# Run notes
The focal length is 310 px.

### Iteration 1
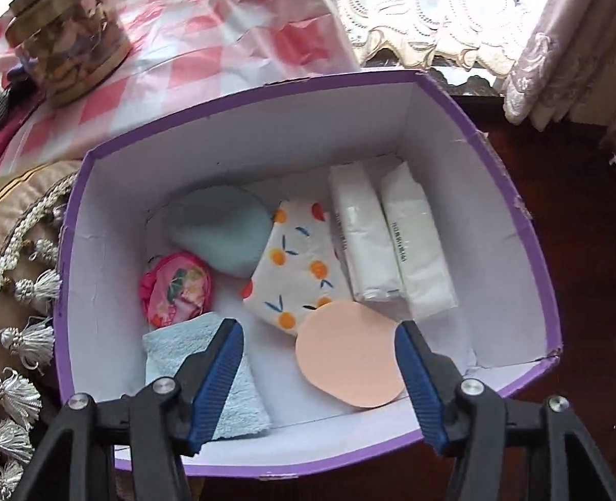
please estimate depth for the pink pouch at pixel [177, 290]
about 10.2 inches

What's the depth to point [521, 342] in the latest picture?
about 6.8 inches

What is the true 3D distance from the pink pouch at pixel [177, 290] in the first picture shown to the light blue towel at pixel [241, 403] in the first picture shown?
about 4.4 inches


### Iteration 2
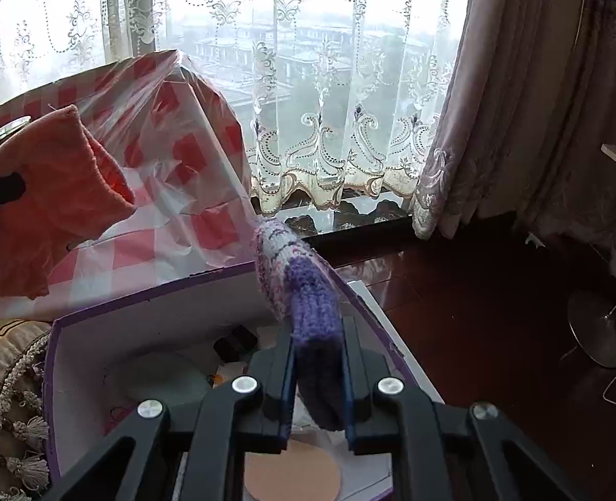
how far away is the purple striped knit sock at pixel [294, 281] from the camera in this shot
about 4.7 inches

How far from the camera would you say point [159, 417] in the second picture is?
about 2.5 inches


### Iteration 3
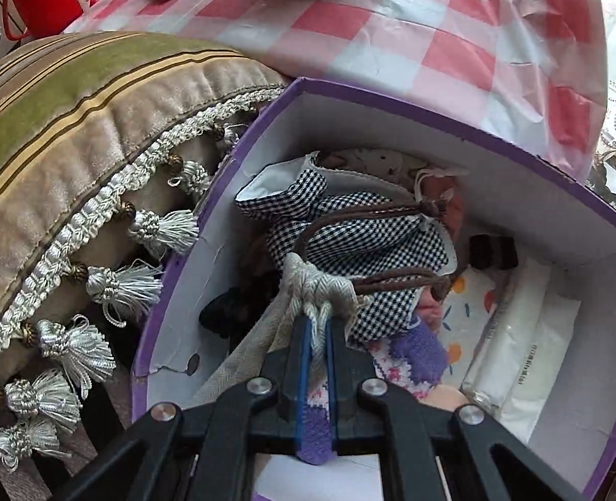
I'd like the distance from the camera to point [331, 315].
about 4.8 inches

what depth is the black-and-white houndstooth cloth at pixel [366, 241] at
about 7.8 inches

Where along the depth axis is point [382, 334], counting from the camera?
about 7.2 inches

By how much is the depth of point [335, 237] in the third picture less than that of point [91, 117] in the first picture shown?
2.3 inches

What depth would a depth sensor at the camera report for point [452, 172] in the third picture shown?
about 8.1 inches

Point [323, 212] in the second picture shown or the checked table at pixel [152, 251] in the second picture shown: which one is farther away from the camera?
point [323, 212] in the second picture shown

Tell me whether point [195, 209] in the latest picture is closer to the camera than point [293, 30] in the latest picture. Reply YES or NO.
YES

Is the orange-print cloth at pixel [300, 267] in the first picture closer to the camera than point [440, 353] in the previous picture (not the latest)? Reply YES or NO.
YES

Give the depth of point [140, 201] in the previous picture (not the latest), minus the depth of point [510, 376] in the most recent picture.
7.7 inches

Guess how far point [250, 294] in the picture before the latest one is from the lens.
about 13.6 inches

